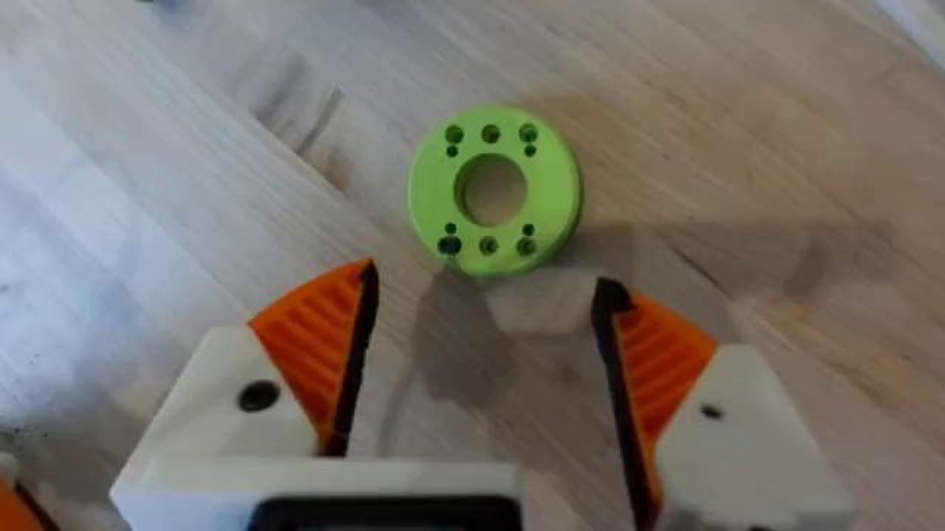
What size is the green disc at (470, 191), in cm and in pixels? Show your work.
True span ≈ 8.7 cm
Opposite edges: (409, 191), (581, 191)
Span in the image = 581 - 409 = 172 px
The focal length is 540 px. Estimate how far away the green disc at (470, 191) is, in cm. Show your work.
Distance = focal length * true span / span in the image = 540 * 8.7 / 172 = 27.3 cm
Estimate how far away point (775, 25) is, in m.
0.266
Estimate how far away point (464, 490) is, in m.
0.112
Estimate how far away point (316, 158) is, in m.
0.312
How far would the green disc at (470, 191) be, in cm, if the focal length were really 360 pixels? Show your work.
Distance = focal length * true span / span in the image = 360 * 8.7 / 172 = 18.2 cm
